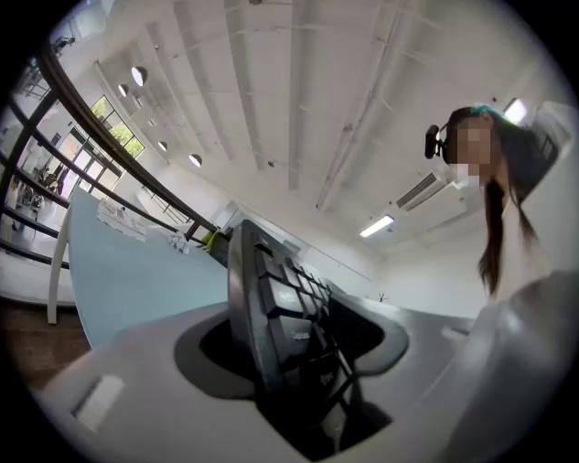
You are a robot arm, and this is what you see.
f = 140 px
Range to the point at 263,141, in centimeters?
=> 356.3cm.
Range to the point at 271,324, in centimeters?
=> 7.3cm.
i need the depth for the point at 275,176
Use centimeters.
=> 474.2cm.
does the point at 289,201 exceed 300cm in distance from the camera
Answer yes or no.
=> Yes.
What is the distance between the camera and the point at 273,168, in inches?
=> 175.0in.
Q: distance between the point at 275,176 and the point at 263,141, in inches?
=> 53.7in.
